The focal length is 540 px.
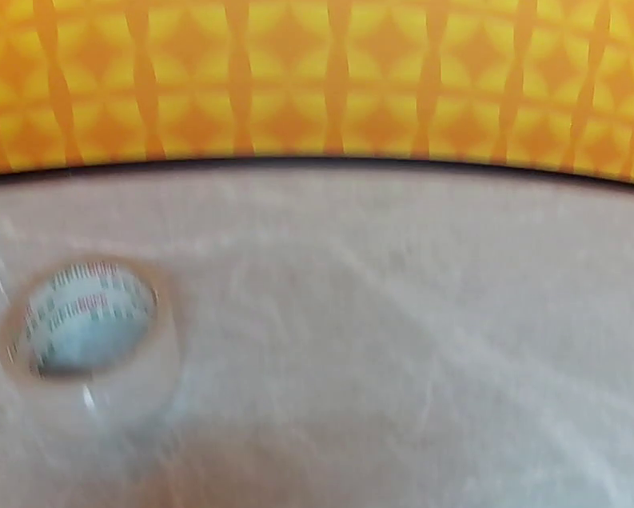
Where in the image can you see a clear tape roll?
(91,322)

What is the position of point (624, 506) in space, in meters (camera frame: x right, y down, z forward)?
(0.166, 0.123, 0.222)

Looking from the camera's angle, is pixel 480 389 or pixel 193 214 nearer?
pixel 480 389

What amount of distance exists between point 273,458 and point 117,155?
1.034ft

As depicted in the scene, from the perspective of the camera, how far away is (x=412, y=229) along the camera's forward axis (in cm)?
37.8

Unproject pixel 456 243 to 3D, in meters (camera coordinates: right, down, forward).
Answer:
(0.098, -0.009, 0.369)

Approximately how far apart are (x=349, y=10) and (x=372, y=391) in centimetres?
27.9

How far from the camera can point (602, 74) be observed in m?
0.41

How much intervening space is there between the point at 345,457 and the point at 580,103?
0.38m

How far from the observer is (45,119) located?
414 millimetres

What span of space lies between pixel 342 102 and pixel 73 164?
24.4cm

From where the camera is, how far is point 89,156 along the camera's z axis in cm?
44.3

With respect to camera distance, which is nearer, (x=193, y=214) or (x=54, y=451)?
(x=54, y=451)

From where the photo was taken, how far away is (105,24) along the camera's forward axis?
1.208 ft

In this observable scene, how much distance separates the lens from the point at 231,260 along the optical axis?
0.34 metres

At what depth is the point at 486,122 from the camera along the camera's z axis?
1.462ft

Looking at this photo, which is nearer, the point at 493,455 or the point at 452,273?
the point at 493,455

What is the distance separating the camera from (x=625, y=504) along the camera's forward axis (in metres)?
0.22
